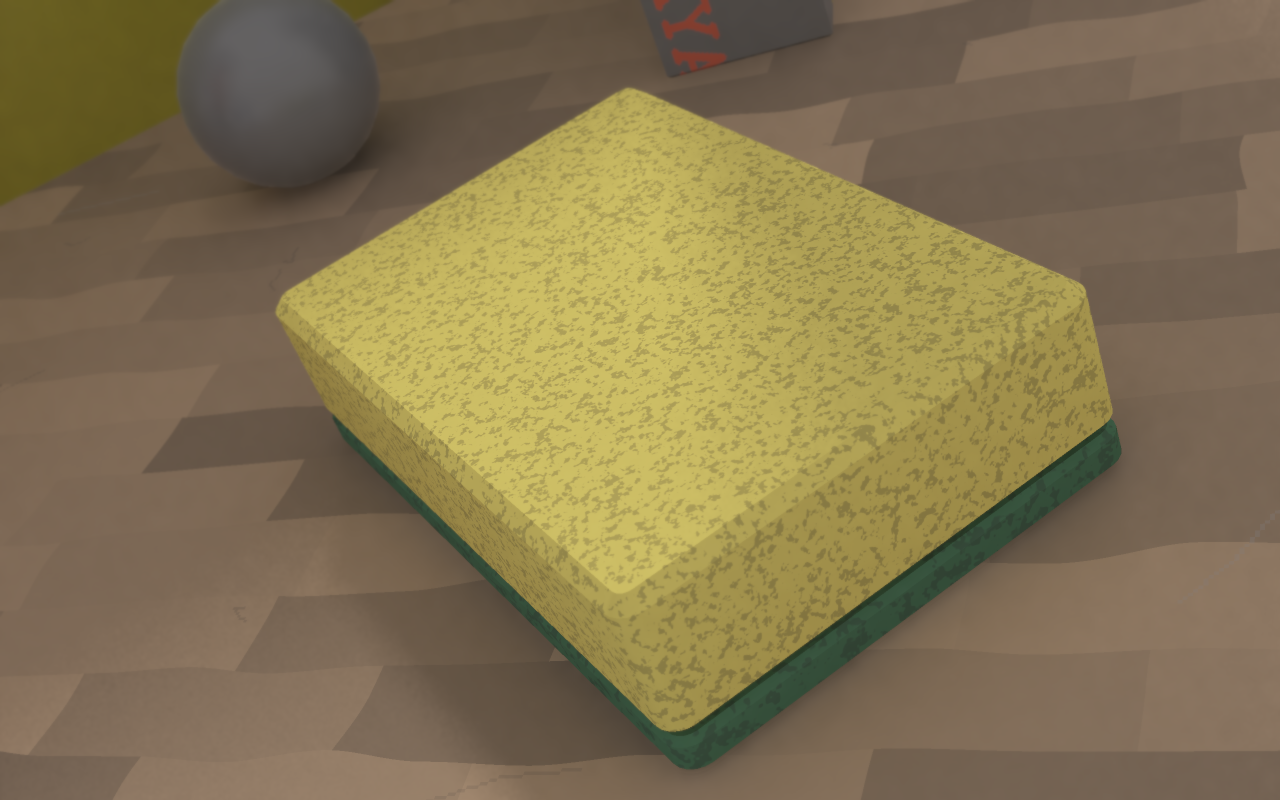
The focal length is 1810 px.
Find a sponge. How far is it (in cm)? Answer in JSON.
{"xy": [704, 405], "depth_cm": 23.2}
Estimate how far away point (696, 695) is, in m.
0.217
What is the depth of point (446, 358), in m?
0.262
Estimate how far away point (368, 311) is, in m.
0.281
